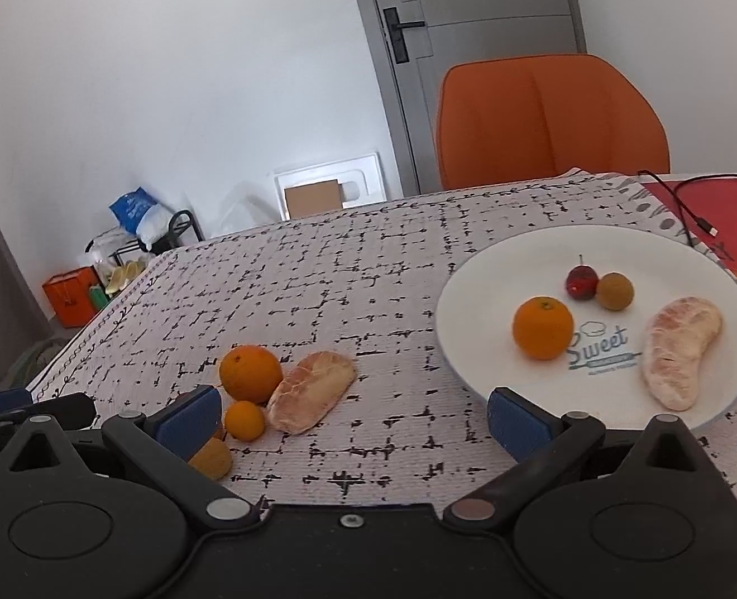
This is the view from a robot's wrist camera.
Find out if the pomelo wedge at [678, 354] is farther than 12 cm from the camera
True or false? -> True.
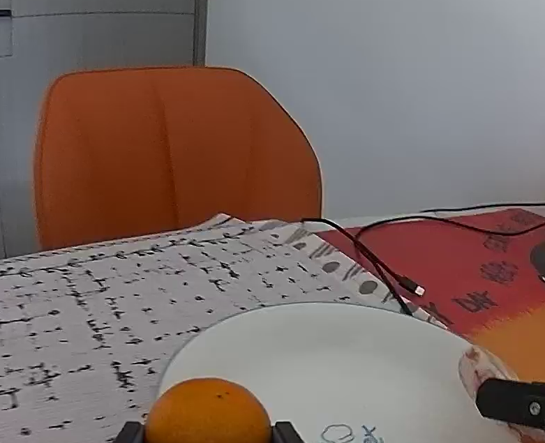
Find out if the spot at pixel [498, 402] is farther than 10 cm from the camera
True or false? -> True.
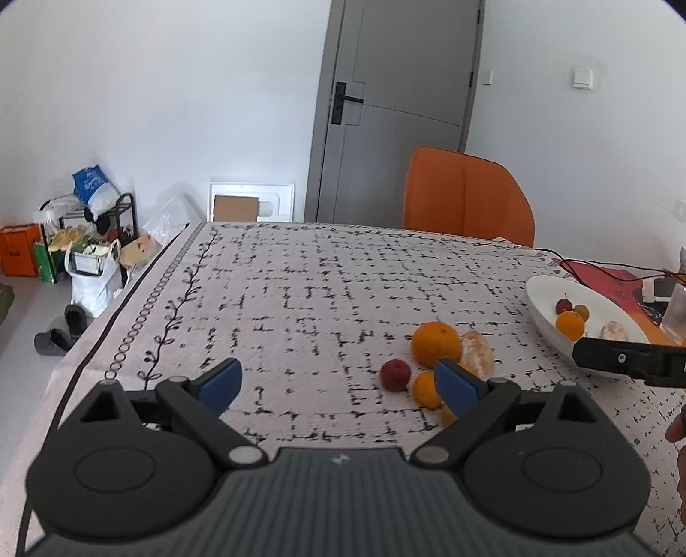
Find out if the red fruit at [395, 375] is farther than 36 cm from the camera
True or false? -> False.
